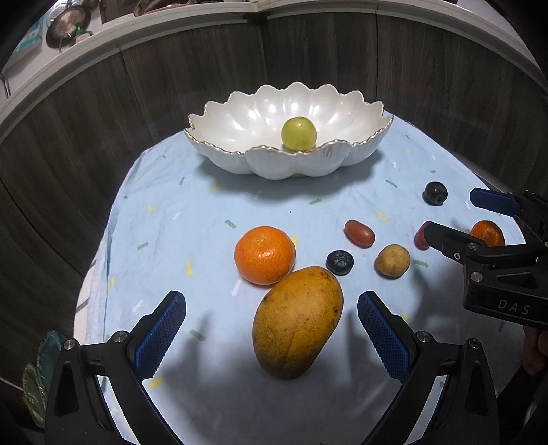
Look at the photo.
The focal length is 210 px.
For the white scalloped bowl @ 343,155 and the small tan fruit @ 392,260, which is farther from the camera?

white scalloped bowl

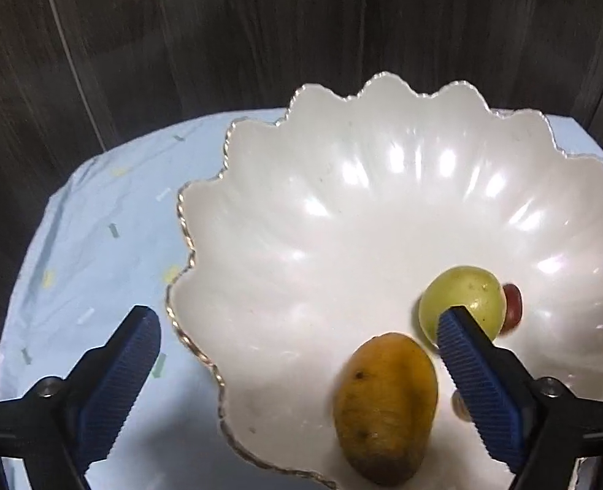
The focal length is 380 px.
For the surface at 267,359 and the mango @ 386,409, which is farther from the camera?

surface at 267,359

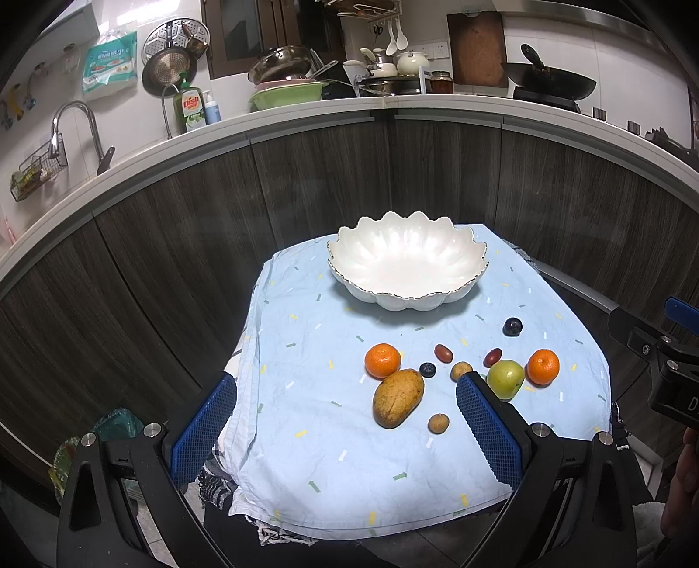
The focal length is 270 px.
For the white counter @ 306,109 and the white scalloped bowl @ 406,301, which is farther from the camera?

white counter

